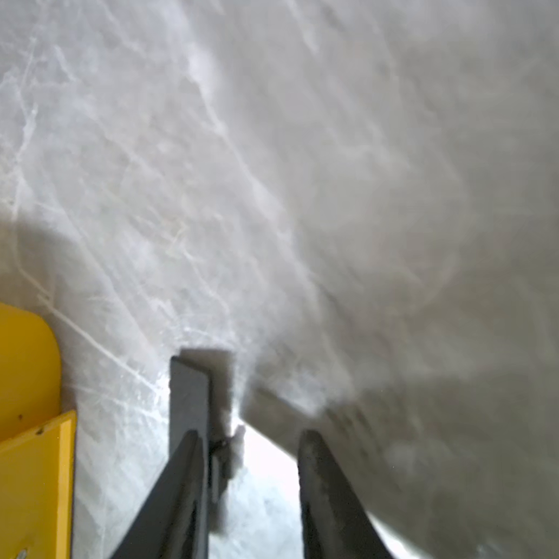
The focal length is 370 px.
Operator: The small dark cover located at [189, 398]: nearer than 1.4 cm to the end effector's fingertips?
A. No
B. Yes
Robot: A
